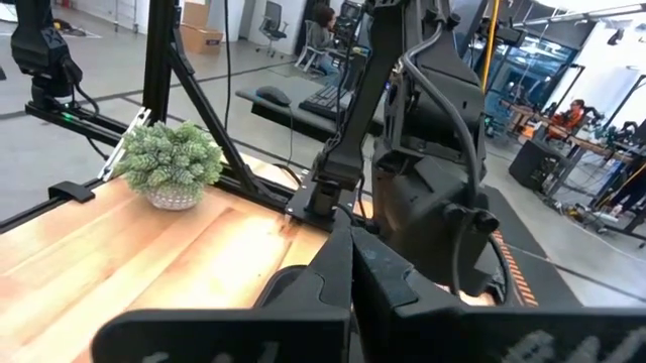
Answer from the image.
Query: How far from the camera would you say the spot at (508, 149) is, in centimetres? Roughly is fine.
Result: 515 centimetres
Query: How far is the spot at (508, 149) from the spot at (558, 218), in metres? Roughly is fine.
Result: 1.85 metres
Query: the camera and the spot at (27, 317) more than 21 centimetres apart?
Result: Yes
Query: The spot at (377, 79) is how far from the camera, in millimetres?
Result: 484 millimetres
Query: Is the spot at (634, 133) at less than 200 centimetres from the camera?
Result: No
